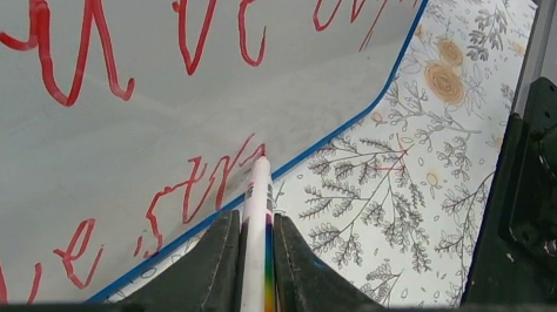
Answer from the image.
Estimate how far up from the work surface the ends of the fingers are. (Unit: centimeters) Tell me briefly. I'd estimate 7.3 cm.
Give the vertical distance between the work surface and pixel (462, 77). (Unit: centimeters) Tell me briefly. Its height is 0.0 cm.
